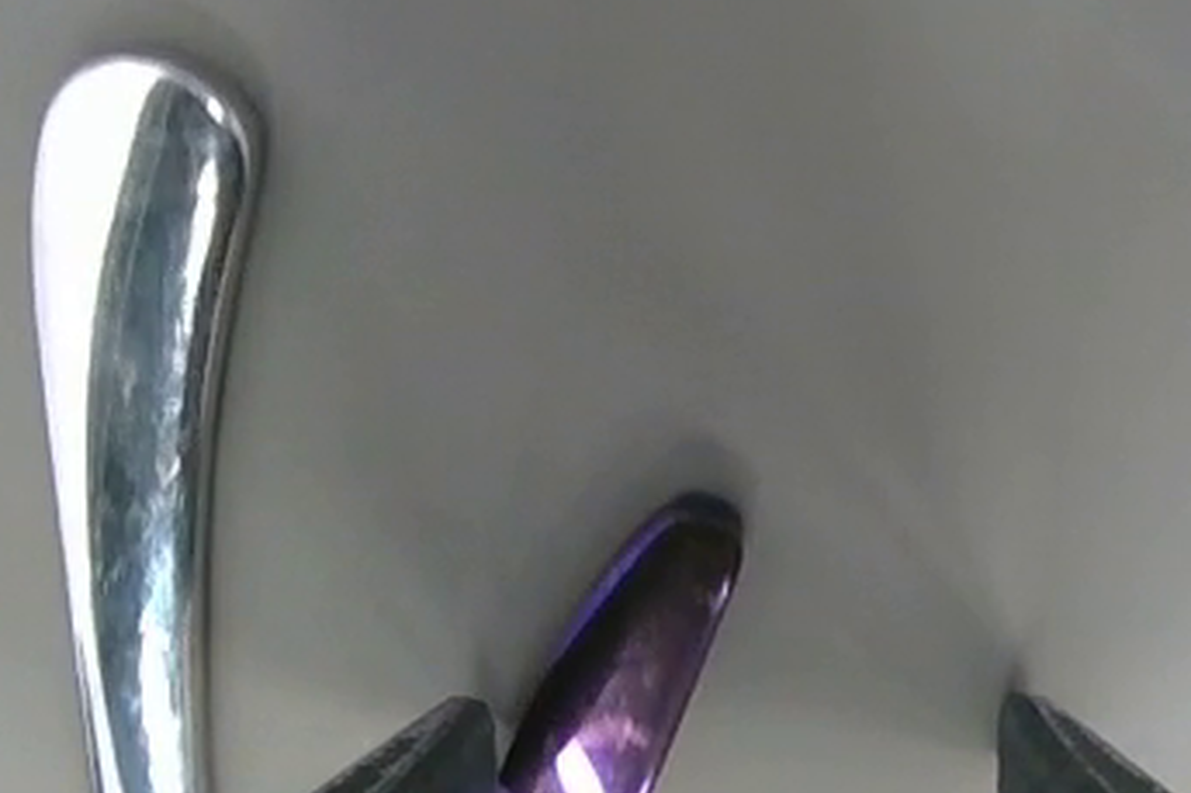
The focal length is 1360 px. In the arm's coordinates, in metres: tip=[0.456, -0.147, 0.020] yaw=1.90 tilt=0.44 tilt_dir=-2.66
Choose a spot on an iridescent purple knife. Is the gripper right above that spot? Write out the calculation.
Iridescent purple knife: pixel (607, 708)
Spot straight below the gripper: (746, 711)
Error right in the image ~ -0.015 m
Error up in the image ~ 0.003 m
Image right, in the arm's axes = (cos(yaw), sin(yaw)) = (cos(1.90), sin(1.90)) = (-0.323, 0.946)
Image up, in the arm's axes = (-sin(yaw), cos(yaw)) = (-0.946, -0.323)
Move = error right * image right + error up * image up = -0.015 * (-0.323, 0.946) + 0.003 * (-0.946, -0.323) = (0.002, -0.015) m
Goal = tip + move = (0.456, -0.147) + (0.002, -0.015) = (0.458, -0.162) m
Length of the move = sqrt(0.002**2 + (-0.015)**2) = 0.015 m
Lined up (within 0.02 m)? 0.015 < 0.02, so yes
